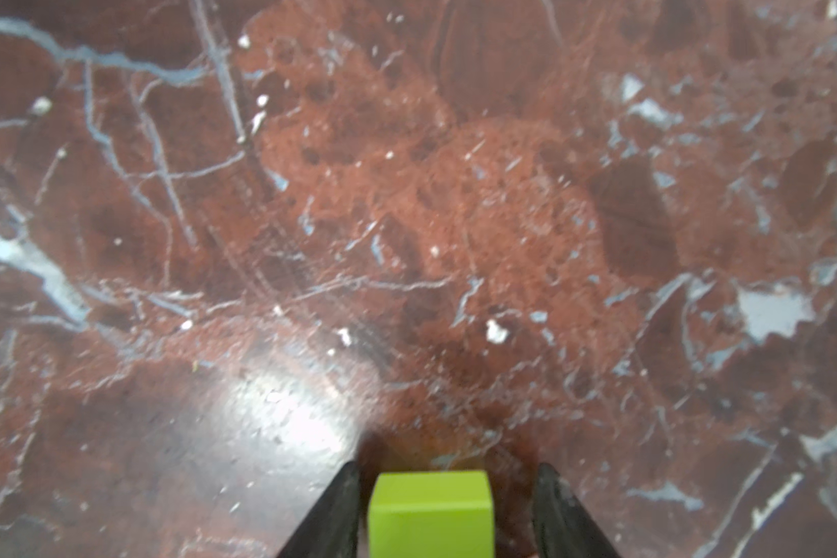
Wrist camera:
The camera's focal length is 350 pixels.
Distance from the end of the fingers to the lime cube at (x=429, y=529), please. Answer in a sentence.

The distance separating the lime cube at (x=429, y=529) from the fingertips is 14 mm.

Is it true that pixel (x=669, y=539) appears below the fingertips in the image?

Yes.

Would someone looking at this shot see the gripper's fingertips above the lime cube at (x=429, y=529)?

Yes.

